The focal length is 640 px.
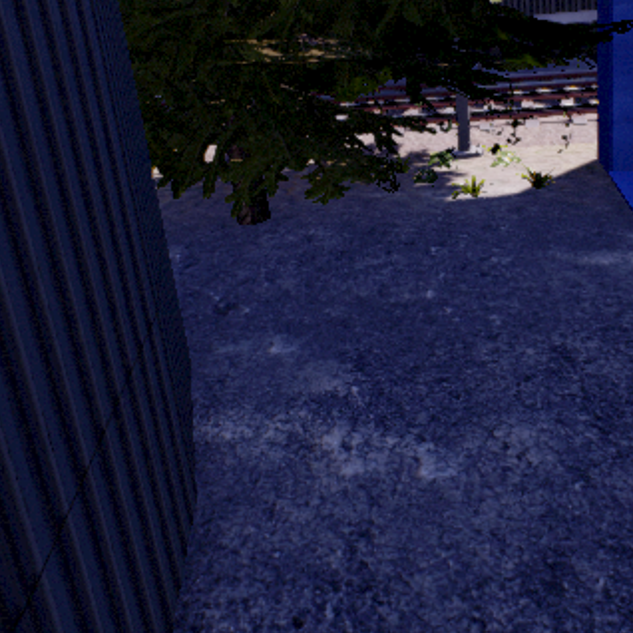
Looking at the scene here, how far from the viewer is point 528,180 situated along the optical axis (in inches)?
282

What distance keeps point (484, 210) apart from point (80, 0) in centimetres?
520

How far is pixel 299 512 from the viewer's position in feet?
10.3

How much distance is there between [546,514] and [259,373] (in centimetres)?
205

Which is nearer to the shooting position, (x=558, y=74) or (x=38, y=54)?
(x=38, y=54)

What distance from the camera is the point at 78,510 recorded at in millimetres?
1907

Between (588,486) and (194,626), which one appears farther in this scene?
(588,486)

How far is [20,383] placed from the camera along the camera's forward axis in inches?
63.8

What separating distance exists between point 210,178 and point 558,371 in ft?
12.0

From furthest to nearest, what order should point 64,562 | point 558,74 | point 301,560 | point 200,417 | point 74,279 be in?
point 558,74
point 200,417
point 301,560
point 74,279
point 64,562

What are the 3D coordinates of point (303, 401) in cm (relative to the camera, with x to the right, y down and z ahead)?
(-5, 46, 393)

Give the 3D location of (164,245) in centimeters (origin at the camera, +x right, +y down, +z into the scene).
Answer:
(-90, -46, 399)

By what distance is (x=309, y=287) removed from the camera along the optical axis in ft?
17.9

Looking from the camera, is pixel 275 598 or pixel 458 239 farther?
pixel 458 239

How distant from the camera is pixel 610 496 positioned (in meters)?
2.86

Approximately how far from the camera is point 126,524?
2.28 metres

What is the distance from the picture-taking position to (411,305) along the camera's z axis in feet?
15.9

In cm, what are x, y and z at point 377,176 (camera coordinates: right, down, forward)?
(55, -126, 549)

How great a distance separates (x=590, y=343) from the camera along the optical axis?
3978mm

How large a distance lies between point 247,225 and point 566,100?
7.69m

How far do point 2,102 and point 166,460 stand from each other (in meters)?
1.65

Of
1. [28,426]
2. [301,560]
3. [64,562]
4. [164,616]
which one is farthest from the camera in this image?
[301,560]

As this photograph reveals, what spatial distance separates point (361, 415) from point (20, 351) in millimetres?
2333
